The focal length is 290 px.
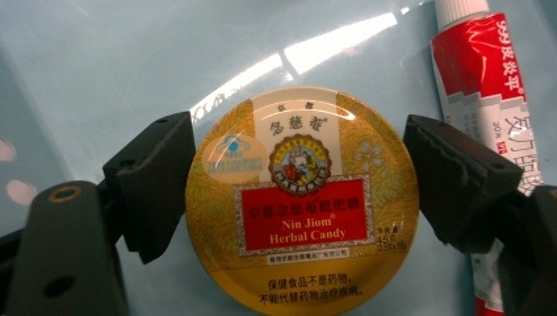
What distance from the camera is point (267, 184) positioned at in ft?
0.246

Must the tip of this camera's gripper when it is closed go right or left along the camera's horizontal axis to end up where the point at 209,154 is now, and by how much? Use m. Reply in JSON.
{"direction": "left", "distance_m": 0.023}

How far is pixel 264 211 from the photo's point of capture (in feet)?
0.247

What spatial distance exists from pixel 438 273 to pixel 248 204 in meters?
0.084

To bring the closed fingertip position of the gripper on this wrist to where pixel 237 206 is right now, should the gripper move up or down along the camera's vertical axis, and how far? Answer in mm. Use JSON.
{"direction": "down", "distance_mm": 17}

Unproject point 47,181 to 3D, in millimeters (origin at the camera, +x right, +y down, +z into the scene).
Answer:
(-83, 8, 101)

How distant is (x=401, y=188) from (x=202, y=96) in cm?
7.6

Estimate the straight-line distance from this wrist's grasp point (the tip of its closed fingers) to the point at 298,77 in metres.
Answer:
0.026

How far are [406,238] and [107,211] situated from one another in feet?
0.248

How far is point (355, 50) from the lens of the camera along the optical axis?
0.109m

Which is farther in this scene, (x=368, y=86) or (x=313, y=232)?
(x=368, y=86)

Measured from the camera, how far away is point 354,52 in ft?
0.358

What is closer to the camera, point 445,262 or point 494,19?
point 494,19

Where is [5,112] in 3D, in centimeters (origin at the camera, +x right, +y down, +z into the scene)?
(-9.7, -1.6, 10.0)

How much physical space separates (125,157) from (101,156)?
0.049m

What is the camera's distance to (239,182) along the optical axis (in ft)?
0.245

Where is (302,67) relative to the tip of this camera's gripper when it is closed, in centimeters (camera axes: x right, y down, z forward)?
(0.5, -3.0, 0.1)

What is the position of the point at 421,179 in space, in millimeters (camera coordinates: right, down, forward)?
(42, 6, 83)

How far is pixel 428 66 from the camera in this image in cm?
11.0

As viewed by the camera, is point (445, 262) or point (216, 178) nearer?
point (216, 178)

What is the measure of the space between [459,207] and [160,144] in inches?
3.00

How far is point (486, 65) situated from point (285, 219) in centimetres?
8.0

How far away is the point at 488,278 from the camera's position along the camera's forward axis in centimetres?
9.7

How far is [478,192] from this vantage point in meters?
0.062

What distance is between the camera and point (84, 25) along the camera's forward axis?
0.353 feet
